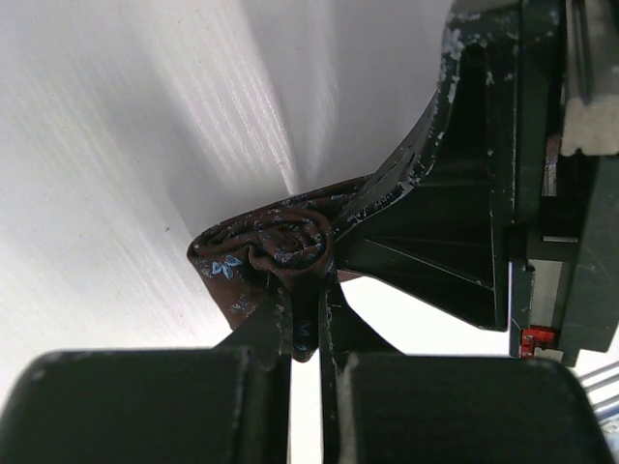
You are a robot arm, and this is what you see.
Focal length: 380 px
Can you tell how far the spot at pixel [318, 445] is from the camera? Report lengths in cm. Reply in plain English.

The distance between the lens and the spot at pixel [318, 445] is 6.9 cm.

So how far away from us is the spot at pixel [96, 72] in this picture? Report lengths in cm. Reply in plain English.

The spot at pixel [96, 72] has a depth from the camera of 11.8 cm.

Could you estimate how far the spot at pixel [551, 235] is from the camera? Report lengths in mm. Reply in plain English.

Seen from the camera, the spot at pixel [551, 235] lies at a depth of 81 mm.

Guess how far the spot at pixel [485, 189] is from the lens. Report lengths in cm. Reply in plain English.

The depth of the spot at pixel [485, 189] is 9.3 cm.

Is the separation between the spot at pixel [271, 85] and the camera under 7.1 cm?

No

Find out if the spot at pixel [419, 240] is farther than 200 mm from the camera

No

